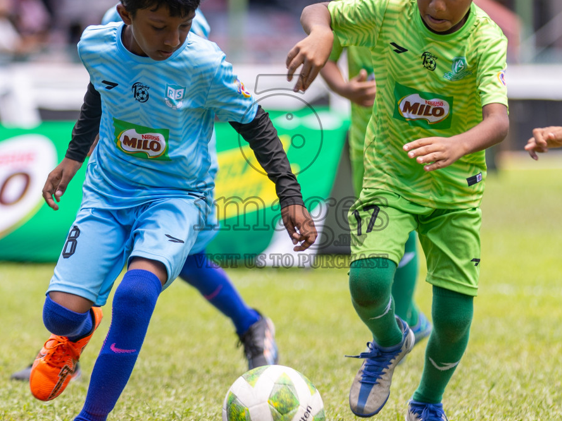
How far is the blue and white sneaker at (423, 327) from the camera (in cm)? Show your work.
Edges: (419, 312), (419, 342)
True size across the view ~ 15.4 cm
Size in pixels = 342 - 312 = 30 px
Focal length ~ 2160 px
Distance = focal length * true size / size in pixels = 2160 * 15.4 / 30 = 1108.8 cm
